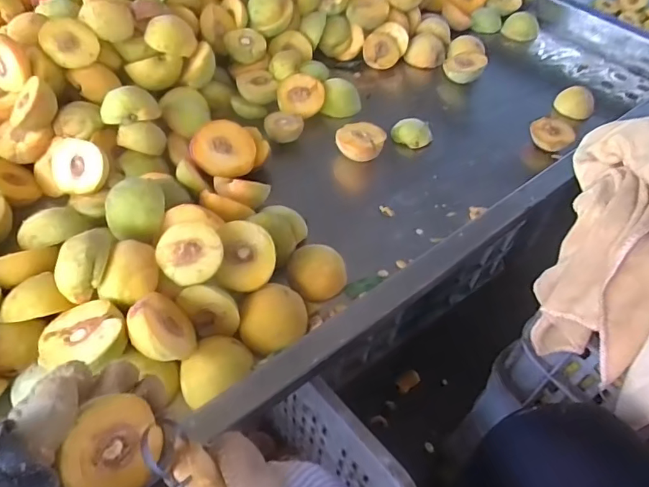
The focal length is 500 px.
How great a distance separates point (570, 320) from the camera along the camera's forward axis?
41.5 cm

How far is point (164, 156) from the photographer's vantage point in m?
0.578

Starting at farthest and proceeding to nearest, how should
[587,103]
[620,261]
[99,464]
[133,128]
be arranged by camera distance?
[587,103] → [133,128] → [620,261] → [99,464]

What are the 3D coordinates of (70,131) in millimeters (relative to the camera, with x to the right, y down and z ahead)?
(-283, -124, 554)

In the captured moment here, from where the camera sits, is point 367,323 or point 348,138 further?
point 348,138

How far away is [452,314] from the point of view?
981mm

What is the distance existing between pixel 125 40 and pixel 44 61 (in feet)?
0.322

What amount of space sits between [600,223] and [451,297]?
1.954 ft

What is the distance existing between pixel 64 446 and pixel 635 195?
410 millimetres

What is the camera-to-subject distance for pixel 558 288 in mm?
417

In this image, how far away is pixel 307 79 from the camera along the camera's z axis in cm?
67.8

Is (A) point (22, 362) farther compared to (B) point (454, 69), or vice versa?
(B) point (454, 69)

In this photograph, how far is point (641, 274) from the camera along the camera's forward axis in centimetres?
34.9

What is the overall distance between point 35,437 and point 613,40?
100.8 centimetres

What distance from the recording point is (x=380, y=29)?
0.794 meters

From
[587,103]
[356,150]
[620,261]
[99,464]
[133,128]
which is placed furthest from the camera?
[587,103]

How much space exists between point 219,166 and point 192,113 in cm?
8.7

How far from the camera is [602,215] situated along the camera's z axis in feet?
1.224

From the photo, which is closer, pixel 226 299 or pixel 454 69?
pixel 226 299

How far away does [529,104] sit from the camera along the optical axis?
2.382ft

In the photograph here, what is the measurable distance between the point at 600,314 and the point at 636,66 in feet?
2.237

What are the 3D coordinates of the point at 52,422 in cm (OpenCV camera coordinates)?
(-13.1, 8.6, 24.0)

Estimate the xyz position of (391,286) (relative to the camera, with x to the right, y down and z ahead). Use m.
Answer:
(0.061, 0.039, 0.453)
